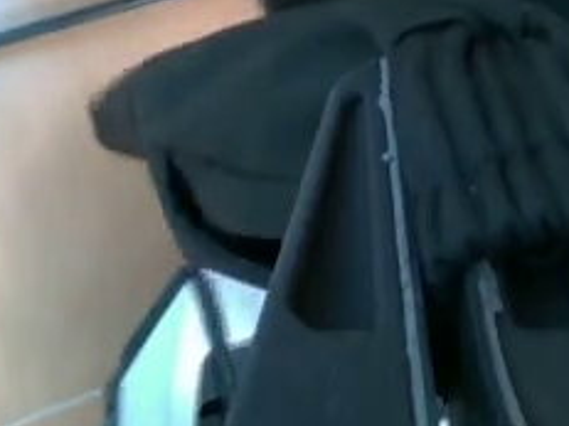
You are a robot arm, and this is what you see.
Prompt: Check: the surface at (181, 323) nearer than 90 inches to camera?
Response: yes

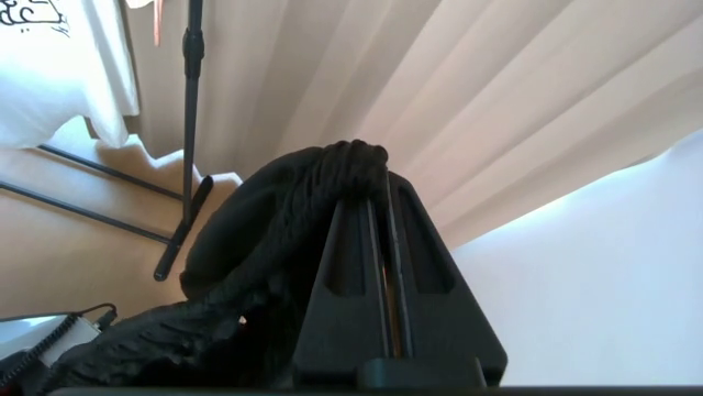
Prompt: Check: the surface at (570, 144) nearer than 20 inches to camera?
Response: no

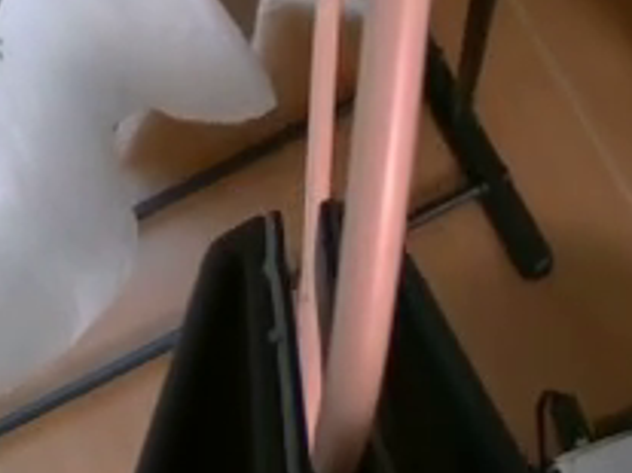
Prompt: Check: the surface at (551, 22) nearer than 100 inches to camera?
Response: yes

